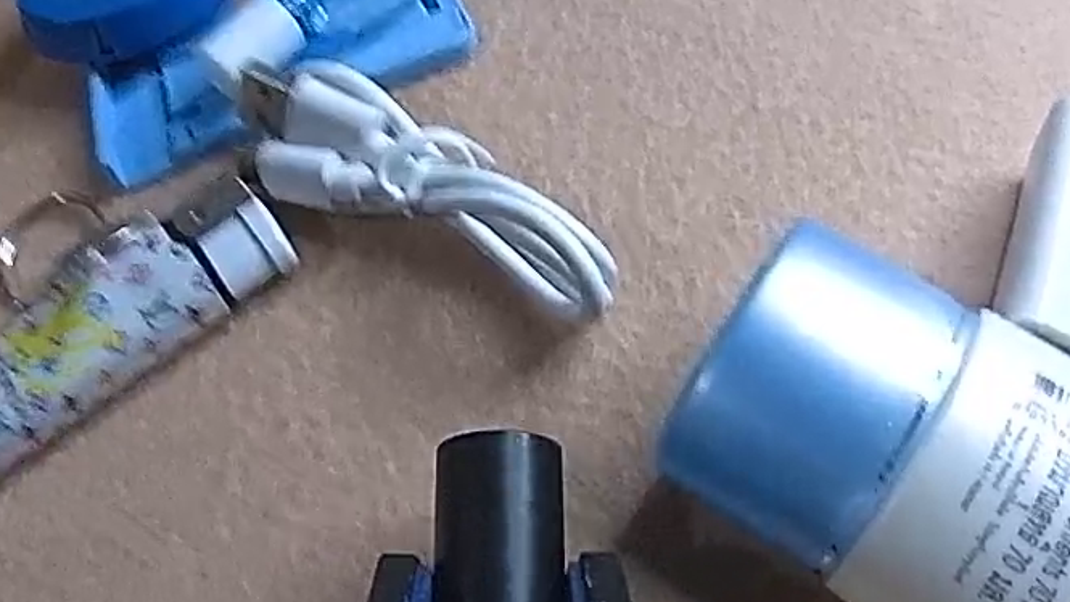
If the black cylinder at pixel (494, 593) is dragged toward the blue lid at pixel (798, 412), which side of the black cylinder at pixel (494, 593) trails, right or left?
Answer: Left
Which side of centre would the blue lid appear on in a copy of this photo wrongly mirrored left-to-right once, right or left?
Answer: Left
